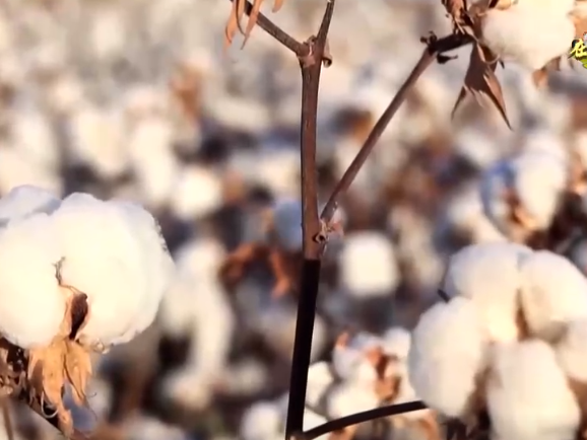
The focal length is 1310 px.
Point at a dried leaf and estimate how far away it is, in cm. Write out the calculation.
Position in the image: (482, 80)
Endpoints: (475, 44), (508, 128)
Apparent size = √((508 - 475)² + (128 - 44)²) = 90 px
Real size ≈ 2.9 cm
Depth = focal length · real size / apparent size = 1310 · 2.9 / 90 = 42.2 cm
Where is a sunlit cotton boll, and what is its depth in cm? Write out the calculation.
Position in the image: (111, 266)
Endpoints: (86, 194), (135, 334)
Apparent size = √((135 - 86)² + (334 - 194)²) = 148 px
Real size ≈ 4.0 cm
Depth = focal length · real size / apparent size = 1310 · 4.0 / 148 = 35.4 cm
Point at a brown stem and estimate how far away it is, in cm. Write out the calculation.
Position in the image: (395, 103)
Endpoints: (322, 218), (449, 34)
Apparent size = √((449 - 322)² + (218 - 34)²) = 224 px
Real size ≈ 7.2 cm
Depth = focal length · real size / apparent size = 1310 · 7.2 / 224 = 42.1 cm
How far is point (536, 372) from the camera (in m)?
0.317
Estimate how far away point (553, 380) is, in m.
0.316
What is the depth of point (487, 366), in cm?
32.8
